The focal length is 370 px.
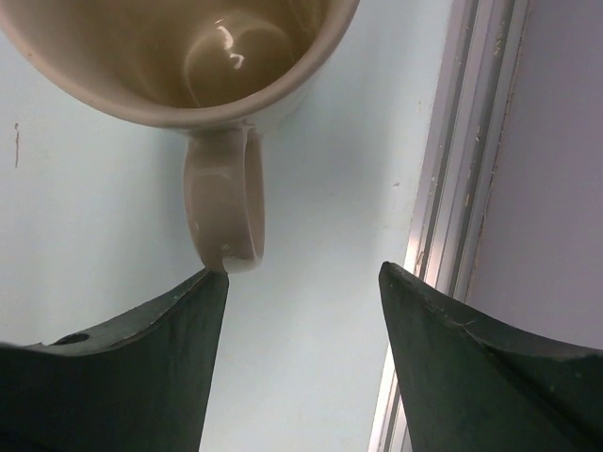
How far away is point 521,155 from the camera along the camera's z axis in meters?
0.23

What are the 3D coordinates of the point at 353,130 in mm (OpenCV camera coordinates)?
(29, -60, 225)

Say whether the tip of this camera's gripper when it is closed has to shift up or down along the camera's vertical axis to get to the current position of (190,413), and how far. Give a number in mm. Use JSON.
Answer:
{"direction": "down", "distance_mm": 35}

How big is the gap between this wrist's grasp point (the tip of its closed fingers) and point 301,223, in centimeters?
8.4

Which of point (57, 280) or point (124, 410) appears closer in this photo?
point (124, 410)

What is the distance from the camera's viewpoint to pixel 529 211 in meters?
0.22

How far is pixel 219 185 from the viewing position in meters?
0.11

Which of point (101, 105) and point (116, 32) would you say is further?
point (116, 32)

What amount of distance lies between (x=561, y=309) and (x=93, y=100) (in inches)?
8.67

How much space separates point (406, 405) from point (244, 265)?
6.8 centimetres

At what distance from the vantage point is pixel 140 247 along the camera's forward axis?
22.7 centimetres

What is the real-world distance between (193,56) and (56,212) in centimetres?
12.5

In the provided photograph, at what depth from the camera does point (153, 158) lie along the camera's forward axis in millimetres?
220

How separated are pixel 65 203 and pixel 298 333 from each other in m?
0.17

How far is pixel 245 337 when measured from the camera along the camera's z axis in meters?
0.24

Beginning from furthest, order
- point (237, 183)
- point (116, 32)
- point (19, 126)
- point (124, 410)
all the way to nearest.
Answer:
point (19, 126)
point (116, 32)
point (237, 183)
point (124, 410)

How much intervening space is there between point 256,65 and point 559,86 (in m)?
0.17

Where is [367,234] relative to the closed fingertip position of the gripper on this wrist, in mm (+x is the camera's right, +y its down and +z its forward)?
(41, -13, 85)

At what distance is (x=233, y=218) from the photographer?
0.363 feet

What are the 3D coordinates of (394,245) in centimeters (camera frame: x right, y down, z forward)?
(5.7, 1.1, 23.7)

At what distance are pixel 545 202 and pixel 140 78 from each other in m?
0.21

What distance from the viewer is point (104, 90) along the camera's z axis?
0.296ft

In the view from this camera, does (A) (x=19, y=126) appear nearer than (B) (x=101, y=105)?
No

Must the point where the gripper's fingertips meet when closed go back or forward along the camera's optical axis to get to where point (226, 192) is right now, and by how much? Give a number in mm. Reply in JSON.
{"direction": "back", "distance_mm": 41}

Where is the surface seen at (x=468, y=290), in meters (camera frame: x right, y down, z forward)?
(0.117, 0.045, 0.262)

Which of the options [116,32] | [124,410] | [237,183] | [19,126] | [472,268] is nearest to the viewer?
[124,410]

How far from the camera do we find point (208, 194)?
4.27 inches
